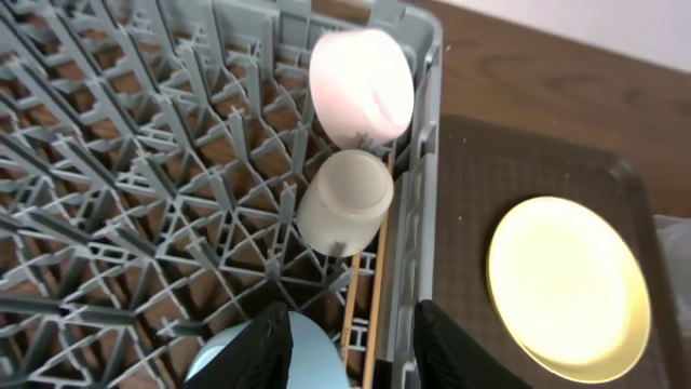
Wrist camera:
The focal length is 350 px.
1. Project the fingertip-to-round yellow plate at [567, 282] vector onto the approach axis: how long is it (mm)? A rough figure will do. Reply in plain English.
Something like 225 millimeters.
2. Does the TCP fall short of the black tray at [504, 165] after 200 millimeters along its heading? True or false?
true
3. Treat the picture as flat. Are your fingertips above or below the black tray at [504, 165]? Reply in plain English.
In the picture, the fingertips are below the black tray at [504, 165].
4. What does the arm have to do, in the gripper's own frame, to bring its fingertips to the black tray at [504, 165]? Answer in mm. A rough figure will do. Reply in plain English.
Go 188 millimeters to the right, 81 millimeters down and 323 millimeters forward.
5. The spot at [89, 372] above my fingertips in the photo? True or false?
False.
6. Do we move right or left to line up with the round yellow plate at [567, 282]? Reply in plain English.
Right.
